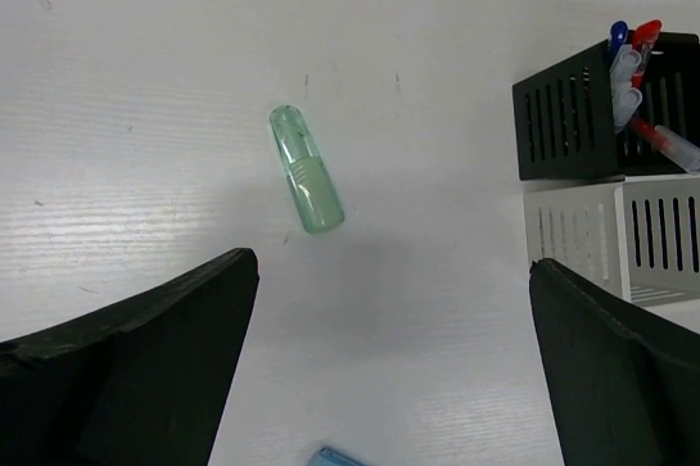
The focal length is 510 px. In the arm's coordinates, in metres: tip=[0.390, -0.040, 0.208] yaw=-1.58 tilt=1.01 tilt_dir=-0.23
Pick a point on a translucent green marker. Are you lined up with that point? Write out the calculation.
Translucent green marker: at (317, 204)
Spot straight below the gripper: (304, 257)
Gap right in the image: about 0.006 m
Gap up in the image: about 0.035 m
Image right, in the arm's axes = (cos(yaw), sin(yaw)) = (cos(-1.58), sin(-1.58)) = (-0.009, -1.000)
Image up, in the arm's axes = (-sin(yaw), cos(yaw)) = (1.000, -0.009)
Move = gap right * image right + gap up * image up = 0.006 * (-0.009, -1.000) + 0.035 * (1.000, -0.009) = (0.035, -0.006) m
New position = tip + move = (0.390, -0.040) + (0.035, -0.006) = (0.425, -0.046) m
Length of the move = sqrt(0.035^2 + (-0.006)^2) = 0.036 m
Lined up (within 0.02 m)? 0.036 >= 0.02, so no
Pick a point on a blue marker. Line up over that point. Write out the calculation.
Blue marker: at (618, 37)
Spot straight below the gripper: (304, 257)
Gap right in the image: about 0.151 m
Gap up in the image: about 0.122 m
Image right, in the arm's axes = (cos(yaw), sin(yaw)) = (cos(-1.58), sin(-1.58)) = (-0.009, -1.000)
Image up, in the arm's axes = (-sin(yaw), cos(yaw)) = (1.000, -0.009)
Move = gap right * image right + gap up * image up = 0.151 * (-0.009, -1.000) + 0.122 * (1.000, -0.009) = (0.121, -0.152) m
New position = tip + move = (0.390, -0.040) + (0.121, -0.152) = (0.511, -0.192) m
Length of the move = sqrt(0.121^2 + (-0.152)^2) = 0.194 m
Already lined up (within 0.02 m)? 0.194 >= 0.02, so no
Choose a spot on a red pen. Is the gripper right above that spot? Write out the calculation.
Red pen: at (646, 34)
Spot straight below the gripper: (304, 257)
Gap right in the image: about 0.171 m
Gap up in the image: about 0.128 m
Image right, in the arm's axes = (cos(yaw), sin(yaw)) = (cos(-1.58), sin(-1.58)) = (-0.009, -1.000)
Image up, in the arm's axes = (-sin(yaw), cos(yaw)) = (1.000, -0.009)
Move = gap right * image right + gap up * image up = 0.171 * (-0.009, -1.000) + 0.128 * (1.000, -0.009) = (0.126, -0.172) m
New position = tip + move = (0.390, -0.040) + (0.126, -0.172) = (0.516, -0.212) m
Length of the move = sqrt(0.126^2 + (-0.172)^2) = 0.213 m
Lined up (within 0.02 m)? 0.213 >= 0.02, so no
